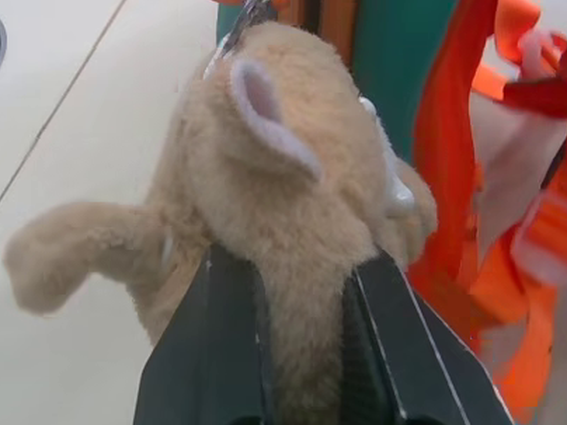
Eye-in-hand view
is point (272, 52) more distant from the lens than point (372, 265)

Yes.

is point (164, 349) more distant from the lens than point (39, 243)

No.

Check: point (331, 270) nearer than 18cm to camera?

Yes.

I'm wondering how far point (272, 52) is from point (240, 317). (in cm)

5.7

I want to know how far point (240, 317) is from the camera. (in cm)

6.8

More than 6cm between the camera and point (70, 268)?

Yes.

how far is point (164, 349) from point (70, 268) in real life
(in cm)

2.7

